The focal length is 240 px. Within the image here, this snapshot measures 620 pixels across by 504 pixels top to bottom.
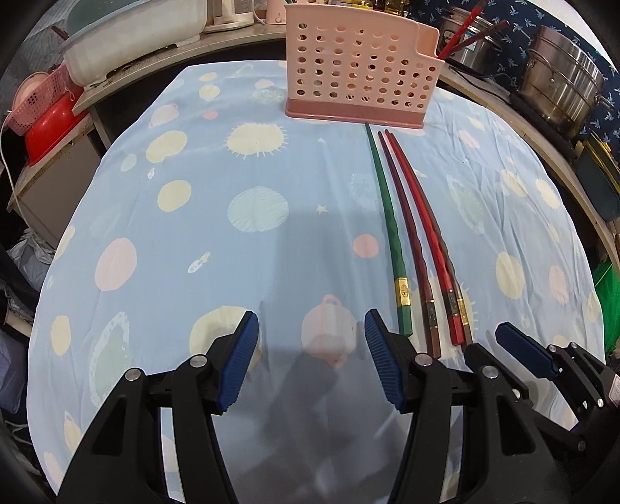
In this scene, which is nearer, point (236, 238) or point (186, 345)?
point (186, 345)

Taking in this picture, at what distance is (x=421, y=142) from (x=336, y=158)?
0.122 m

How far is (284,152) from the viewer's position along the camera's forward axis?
0.214 metres

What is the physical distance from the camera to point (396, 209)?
7.34 inches

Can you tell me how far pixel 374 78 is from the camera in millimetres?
207

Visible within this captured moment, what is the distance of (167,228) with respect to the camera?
164 millimetres

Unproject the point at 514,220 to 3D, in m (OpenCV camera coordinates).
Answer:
(0.228, -0.036, 0.193)

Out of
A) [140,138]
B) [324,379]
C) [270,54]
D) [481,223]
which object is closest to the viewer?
[324,379]

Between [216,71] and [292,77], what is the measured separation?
0.239 m

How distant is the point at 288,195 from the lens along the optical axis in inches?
7.38

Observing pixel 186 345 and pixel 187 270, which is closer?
pixel 186 345

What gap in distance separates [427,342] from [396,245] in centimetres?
7.2

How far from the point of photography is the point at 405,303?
0.467 ft

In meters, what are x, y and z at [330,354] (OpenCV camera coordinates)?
(0.011, 0.059, 0.128)

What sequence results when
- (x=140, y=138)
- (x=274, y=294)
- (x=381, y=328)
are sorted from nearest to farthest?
1. (x=381, y=328)
2. (x=274, y=294)
3. (x=140, y=138)

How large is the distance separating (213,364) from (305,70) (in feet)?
0.898

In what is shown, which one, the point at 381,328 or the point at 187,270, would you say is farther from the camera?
the point at 187,270

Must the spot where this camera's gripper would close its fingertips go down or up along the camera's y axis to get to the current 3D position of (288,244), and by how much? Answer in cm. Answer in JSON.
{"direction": "up", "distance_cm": 4.0}

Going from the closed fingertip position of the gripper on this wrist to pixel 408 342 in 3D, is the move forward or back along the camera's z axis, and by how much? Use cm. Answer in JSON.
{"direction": "back", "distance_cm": 4.2}

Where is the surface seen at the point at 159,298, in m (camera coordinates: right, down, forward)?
(-0.101, 0.031, 0.135)

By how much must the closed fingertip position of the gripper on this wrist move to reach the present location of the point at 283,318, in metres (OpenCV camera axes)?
(-0.016, 0.005, 0.007)

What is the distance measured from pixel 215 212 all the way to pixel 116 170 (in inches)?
6.48

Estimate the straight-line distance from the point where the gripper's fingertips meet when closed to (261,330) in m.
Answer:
0.031

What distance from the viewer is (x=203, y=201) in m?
0.180

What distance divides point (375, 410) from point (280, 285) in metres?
0.097

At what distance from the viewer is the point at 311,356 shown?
12.7cm

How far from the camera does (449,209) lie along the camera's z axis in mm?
194
